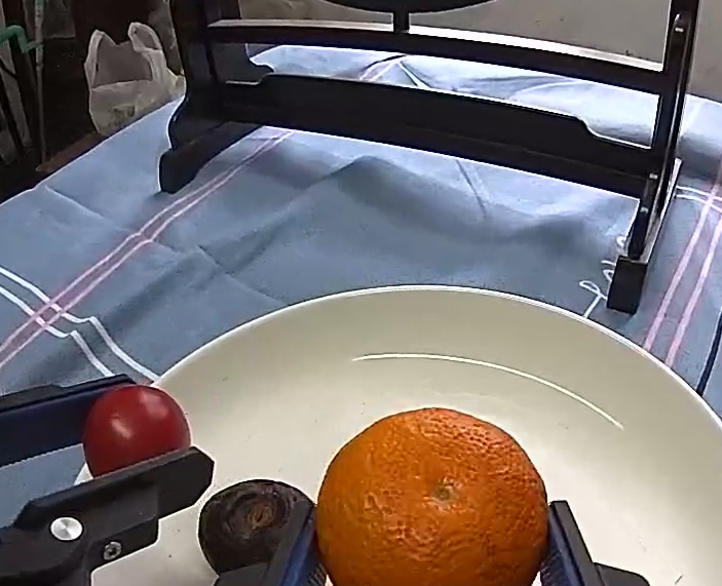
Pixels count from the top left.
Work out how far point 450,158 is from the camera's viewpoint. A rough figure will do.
44 cm.
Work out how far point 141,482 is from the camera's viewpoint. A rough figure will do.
14 cm.
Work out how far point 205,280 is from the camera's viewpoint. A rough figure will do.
36 cm.
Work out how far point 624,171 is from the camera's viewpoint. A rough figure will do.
34 cm.
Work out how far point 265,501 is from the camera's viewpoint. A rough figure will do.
21 cm.
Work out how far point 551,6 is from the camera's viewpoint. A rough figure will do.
96 cm.
